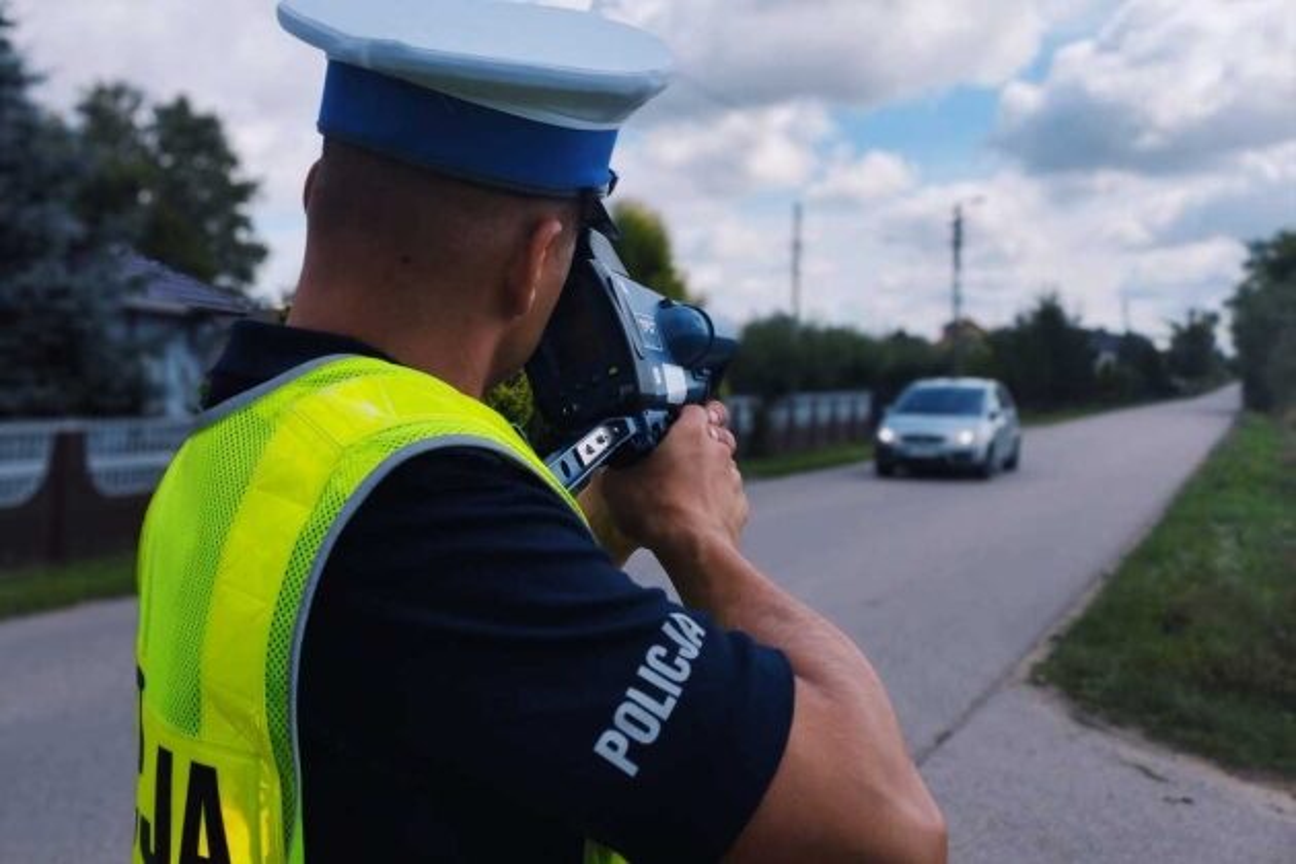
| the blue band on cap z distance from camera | 4.7 feet |
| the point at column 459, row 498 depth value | 4.6 feet |
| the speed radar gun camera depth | 4.9 feet |
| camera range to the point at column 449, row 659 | 4.6 feet |
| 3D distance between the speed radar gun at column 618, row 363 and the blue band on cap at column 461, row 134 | 0.6 feet |
